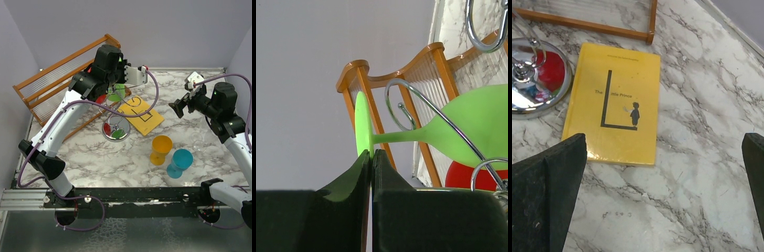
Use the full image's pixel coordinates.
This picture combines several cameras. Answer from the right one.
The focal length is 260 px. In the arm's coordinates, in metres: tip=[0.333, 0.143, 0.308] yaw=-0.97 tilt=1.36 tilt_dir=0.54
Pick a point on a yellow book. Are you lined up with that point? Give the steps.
Yellow book: pixel (616, 104)
Going straight down, the gripper lands at: (620, 201)
Gap right in the picture: about -0.019 m
Gap up in the picture: about 0.154 m
Picture right, in the arm's axes = (cos(yaw), sin(yaw)) = (cos(-0.97), sin(-0.97)) = (0.565, -0.825)
Picture up, in the arm's axes = (-sin(yaw), cos(yaw)) = (0.825, 0.565)
Move = gap right * picture right + gap up * picture up = -0.019 * (0.565, -0.825) + 0.154 * (0.825, 0.565) = (0.116, 0.103) m
Goal = tip + move = (0.333, 0.143) + (0.116, 0.103) = (0.449, 0.246) m
Length of the move = sqrt(0.116^2 + 0.103^2) = 0.155 m
Lined up (within 0.02 m)? 0.155 >= 0.02, so no
